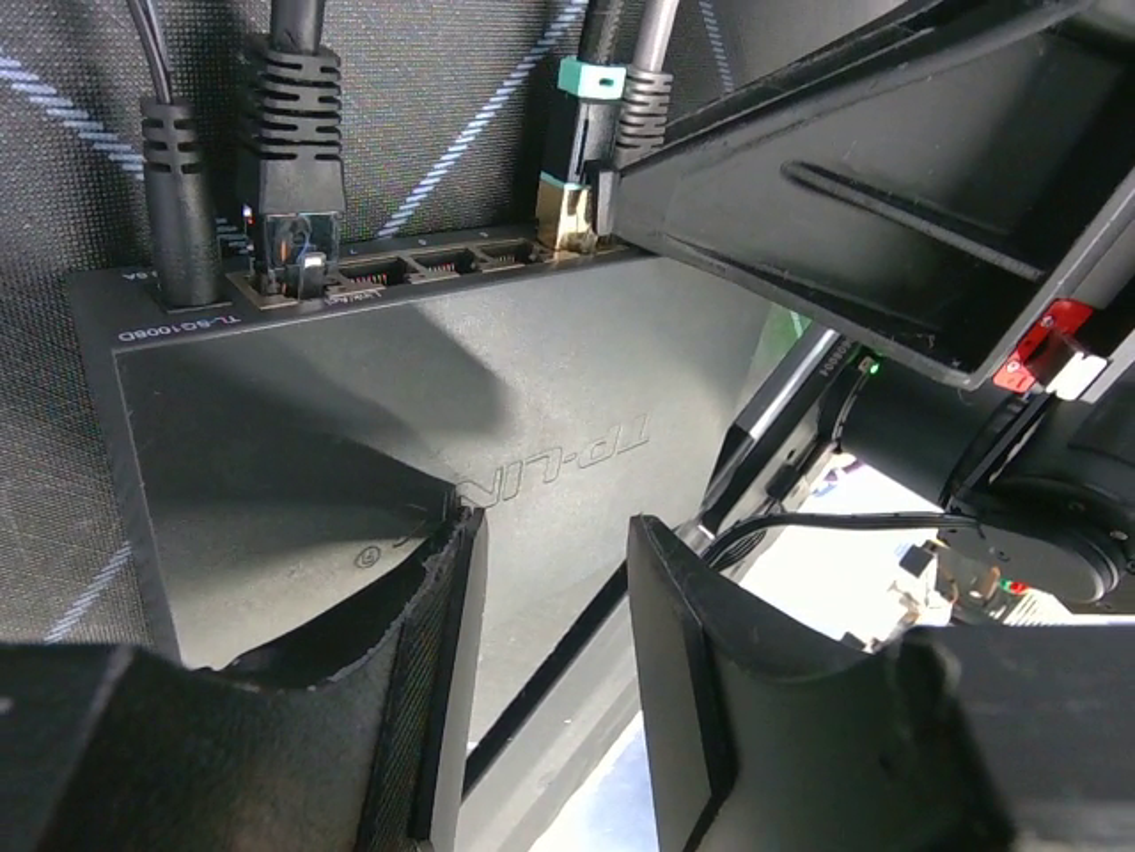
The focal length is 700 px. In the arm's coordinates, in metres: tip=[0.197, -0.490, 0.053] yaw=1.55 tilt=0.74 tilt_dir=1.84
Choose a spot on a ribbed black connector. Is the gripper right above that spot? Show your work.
Ribbed black connector: pixel (187, 258)
Spot straight below the gripper: (516, 484)
Gap right in the image: about -0.048 m
Gap up in the image: about 0.067 m
Image right, in the arm's axes = (cos(yaw), sin(yaw)) = (cos(1.55), sin(1.55)) = (0.021, 1.000)
Image up, in the arm's axes = (-sin(yaw), cos(yaw)) = (-1.000, 0.021)
Move = gap right * image right + gap up * image up = -0.048 * (0.021, 1.000) + 0.067 * (-1.000, 0.021) = (-0.068, -0.047) m
Goal = tip + move = (0.197, -0.490) + (-0.068, -0.047) = (0.129, -0.537) m
Length of the move = sqrt((-0.068)^2 + (-0.047)^2) = 0.083 m
Lined up (within 0.02 m)? 0.083 >= 0.02, so no
